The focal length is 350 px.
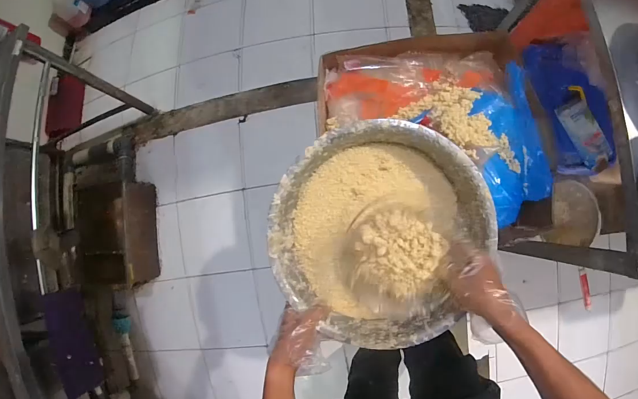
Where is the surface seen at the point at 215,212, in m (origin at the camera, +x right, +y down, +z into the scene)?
(-0.414, 0.041, 1.355)

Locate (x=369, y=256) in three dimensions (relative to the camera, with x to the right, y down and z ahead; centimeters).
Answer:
(7.1, 8.0, 48.8)

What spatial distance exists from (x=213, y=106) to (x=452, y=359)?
1338 millimetres

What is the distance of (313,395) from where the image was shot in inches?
50.74

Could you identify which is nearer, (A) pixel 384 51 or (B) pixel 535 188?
(B) pixel 535 188

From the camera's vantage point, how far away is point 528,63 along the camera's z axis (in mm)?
894

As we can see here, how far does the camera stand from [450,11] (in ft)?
4.319

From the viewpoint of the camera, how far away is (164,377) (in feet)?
4.383

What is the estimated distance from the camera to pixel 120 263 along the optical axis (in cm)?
119.4

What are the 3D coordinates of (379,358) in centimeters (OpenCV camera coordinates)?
(17.7, 49.4, 100.6)

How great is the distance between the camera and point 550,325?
115.6 centimetres

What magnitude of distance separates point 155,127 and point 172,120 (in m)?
0.098

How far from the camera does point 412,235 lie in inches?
18.47

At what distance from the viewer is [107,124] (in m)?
1.443

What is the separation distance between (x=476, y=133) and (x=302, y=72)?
2.966 ft

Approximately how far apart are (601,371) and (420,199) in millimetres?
1493

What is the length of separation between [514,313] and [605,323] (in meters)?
1.364

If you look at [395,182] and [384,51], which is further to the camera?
[384,51]

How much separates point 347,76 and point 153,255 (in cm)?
110.2

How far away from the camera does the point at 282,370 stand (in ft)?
1.516
